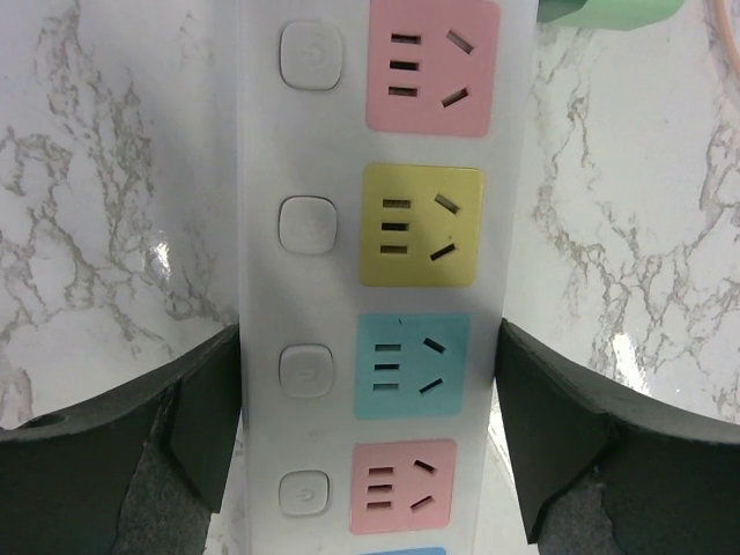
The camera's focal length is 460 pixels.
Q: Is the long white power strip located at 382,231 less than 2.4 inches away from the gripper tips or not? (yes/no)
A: Yes
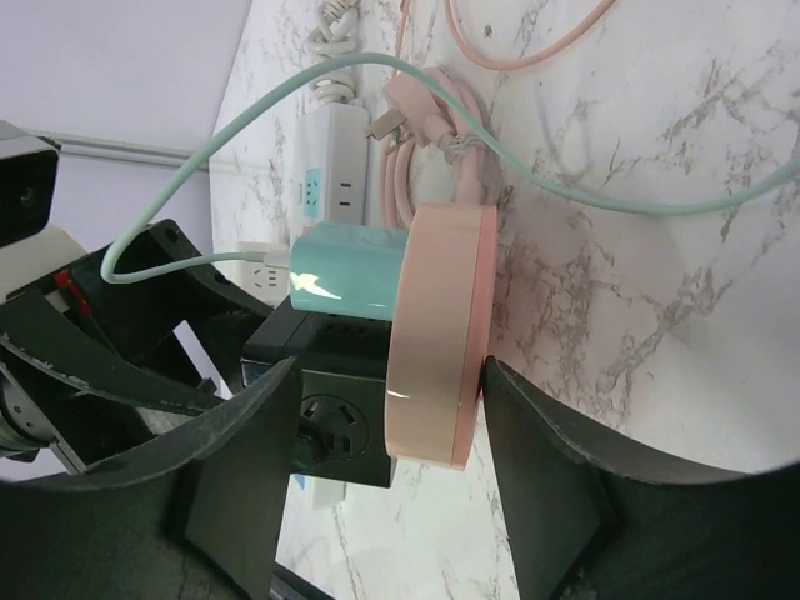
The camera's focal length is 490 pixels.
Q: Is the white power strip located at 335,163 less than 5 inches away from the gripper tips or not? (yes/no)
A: No
